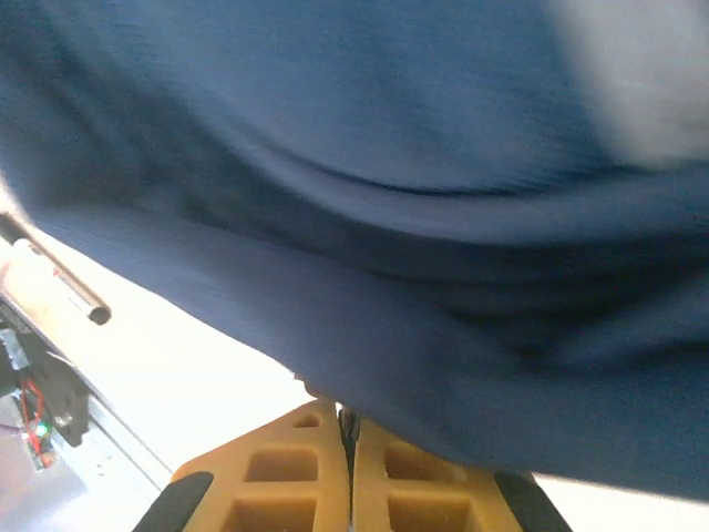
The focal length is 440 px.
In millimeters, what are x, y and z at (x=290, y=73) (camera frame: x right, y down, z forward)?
(-13, -40, 91)

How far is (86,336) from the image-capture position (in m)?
0.306

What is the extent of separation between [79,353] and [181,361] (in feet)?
0.414

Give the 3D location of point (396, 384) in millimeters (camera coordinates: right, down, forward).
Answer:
(7, 19, 70)

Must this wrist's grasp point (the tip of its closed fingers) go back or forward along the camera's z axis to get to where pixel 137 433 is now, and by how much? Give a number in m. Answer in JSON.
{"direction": "forward", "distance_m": 0.211}

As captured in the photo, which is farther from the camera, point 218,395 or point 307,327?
point 218,395

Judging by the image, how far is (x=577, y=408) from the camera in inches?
2.64

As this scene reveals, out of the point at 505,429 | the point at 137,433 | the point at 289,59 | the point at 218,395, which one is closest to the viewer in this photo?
the point at 505,429

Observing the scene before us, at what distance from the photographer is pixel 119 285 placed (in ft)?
0.866

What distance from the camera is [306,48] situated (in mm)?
90

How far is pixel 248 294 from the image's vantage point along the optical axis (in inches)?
3.01

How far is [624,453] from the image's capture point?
0.210 ft

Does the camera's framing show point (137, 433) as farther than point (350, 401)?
Yes

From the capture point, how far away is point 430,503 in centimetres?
5.9

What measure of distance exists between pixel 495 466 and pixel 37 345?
40.7 cm

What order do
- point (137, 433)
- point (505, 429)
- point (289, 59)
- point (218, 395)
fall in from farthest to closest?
point (137, 433) > point (218, 395) > point (289, 59) > point (505, 429)

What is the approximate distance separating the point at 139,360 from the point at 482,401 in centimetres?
26.1

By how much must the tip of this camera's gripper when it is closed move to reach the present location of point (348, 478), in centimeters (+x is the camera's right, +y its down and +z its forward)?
(-0.1, -0.3, -3.1)

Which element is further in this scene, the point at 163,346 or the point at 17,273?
the point at 17,273

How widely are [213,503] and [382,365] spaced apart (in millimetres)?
31

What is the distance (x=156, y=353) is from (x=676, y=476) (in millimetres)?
259

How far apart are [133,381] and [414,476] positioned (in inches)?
10.60

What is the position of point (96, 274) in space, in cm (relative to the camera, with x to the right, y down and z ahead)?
(-16.1, 0.7, 27.4)

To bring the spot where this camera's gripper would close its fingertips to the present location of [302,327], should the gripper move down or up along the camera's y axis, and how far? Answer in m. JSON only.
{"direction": "up", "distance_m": 0.023}

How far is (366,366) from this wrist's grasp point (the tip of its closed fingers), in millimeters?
29

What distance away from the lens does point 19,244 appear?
30.7 cm

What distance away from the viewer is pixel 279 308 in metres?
0.075
